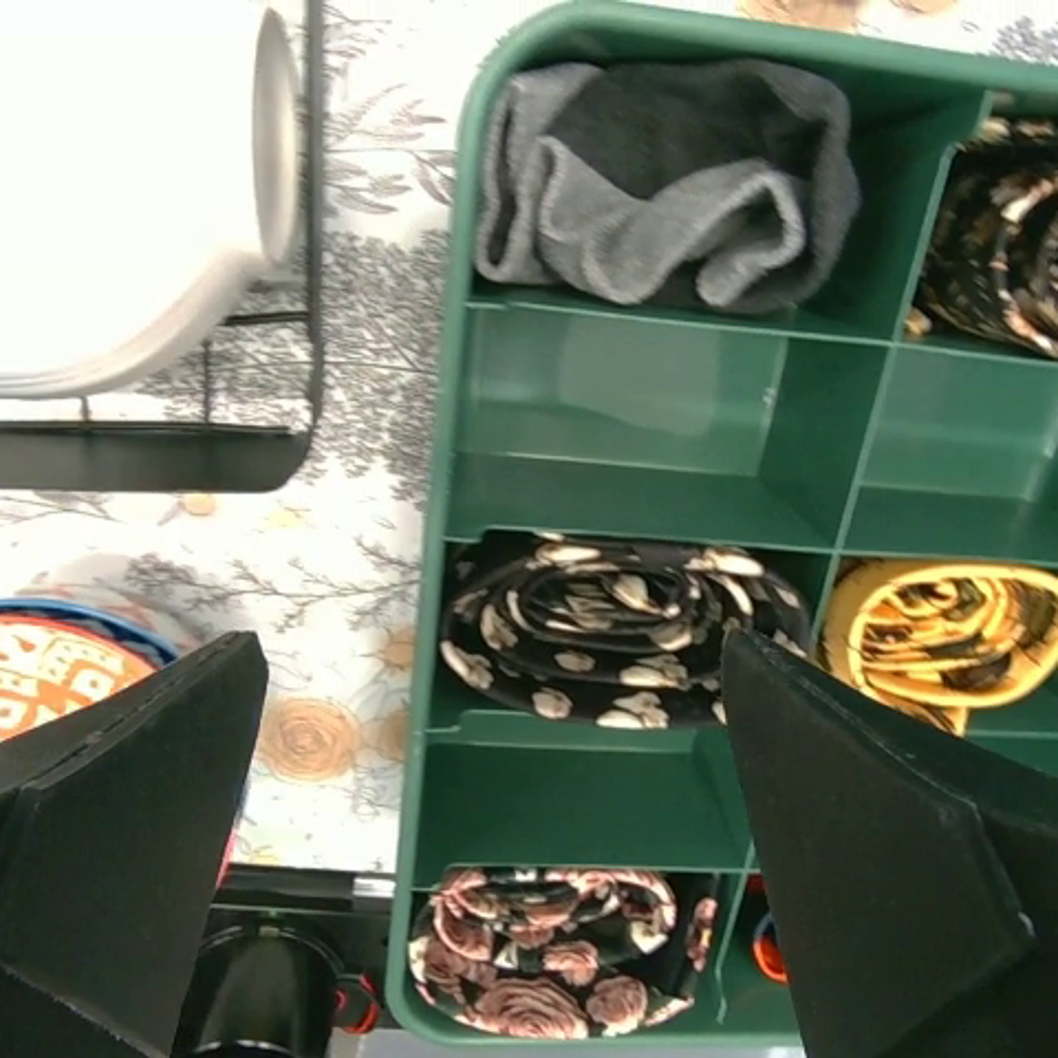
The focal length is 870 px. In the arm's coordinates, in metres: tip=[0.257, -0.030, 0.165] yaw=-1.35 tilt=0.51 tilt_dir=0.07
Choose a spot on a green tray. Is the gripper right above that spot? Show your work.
Green tray: at (810, 435)
Where the gripper would land: (459, 434)
Offset right in the picture ≈ 0.108 m
Offset up in the picture ≈ 0.006 m
Picture right, in the arm's axes = (cos(yaw), sin(yaw)) = (cos(-1.35), sin(-1.35)) = (0.219, -0.976)
Picture up, in the arm's axes = (-sin(yaw), cos(yaw)) = (0.976, 0.219)
Move = offset right × picture right + offset up × picture up = 0.108 × (0.219, -0.976) + 0.006 × (0.976, 0.219) = (0.030, -0.104) m
New position = tip + move = (0.257, -0.030) + (0.030, -0.104) = (0.287, -0.134) m
Distance to move = √(0.030² + (-0.104)²) = 0.108 m
Lined up (within 0.02 m)? 0.108 ≥ 0.02, so no
